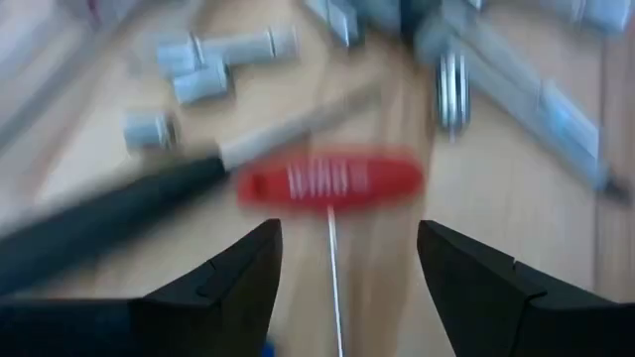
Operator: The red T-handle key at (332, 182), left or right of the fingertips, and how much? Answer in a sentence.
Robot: The side-to-side move that centers the gripper on the red T-handle key at (332, 182) is 0.6 cm left.
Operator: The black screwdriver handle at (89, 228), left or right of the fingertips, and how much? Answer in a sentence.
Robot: The side-to-side move that centers the gripper on the black screwdriver handle at (89, 228) is 10.2 cm left.
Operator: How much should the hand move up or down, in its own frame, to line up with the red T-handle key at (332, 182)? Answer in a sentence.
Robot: On the wrist cam picture, the red T-handle key at (332, 182) is away from where the fingers aim, vertically, by 0.8 cm up.
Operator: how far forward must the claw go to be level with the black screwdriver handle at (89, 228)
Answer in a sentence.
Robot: The forward offset of the black screwdriver handle at (89, 228) from the gripper's fingertips along the tool axis is 1.6 cm.
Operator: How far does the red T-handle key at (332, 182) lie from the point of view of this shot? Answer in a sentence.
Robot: The range from the camera to the red T-handle key at (332, 182) is 13.1 cm.
